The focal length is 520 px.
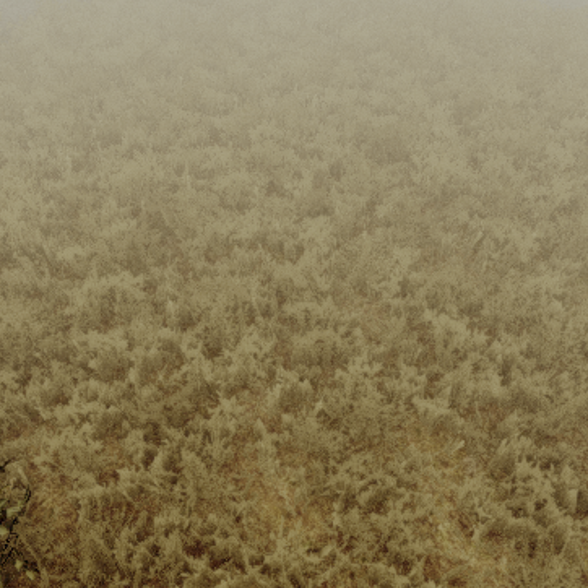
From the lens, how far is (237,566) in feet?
13.4

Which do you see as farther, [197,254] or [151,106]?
[151,106]

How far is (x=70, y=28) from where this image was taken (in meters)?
12.4

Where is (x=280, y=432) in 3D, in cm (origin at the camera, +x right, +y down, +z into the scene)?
(-16, 139, 507)

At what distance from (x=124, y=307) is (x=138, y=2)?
12522 millimetres

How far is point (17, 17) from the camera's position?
13331 mm

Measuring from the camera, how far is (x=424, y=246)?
735cm

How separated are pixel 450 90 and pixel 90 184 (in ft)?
22.3

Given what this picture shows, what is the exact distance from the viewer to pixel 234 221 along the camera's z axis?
7.08 m

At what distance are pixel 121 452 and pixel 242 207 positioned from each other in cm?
427

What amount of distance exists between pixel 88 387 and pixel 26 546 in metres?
1.67

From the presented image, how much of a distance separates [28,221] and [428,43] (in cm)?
948

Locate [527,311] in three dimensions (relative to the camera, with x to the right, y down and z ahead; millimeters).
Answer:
(2579, 233, 6253)

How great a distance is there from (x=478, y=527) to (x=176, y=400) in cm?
284

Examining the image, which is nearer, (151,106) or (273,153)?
(273,153)

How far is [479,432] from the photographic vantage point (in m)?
4.82

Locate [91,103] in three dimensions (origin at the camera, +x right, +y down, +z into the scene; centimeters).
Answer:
(-403, -372, 1021)

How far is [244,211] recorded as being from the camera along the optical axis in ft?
25.9

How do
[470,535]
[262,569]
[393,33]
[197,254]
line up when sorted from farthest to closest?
[393,33] > [197,254] > [470,535] > [262,569]

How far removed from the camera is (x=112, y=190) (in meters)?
7.49

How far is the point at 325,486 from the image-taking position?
424 centimetres

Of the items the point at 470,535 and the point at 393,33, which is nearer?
the point at 470,535

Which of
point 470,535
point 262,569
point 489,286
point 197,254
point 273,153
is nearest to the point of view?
point 262,569
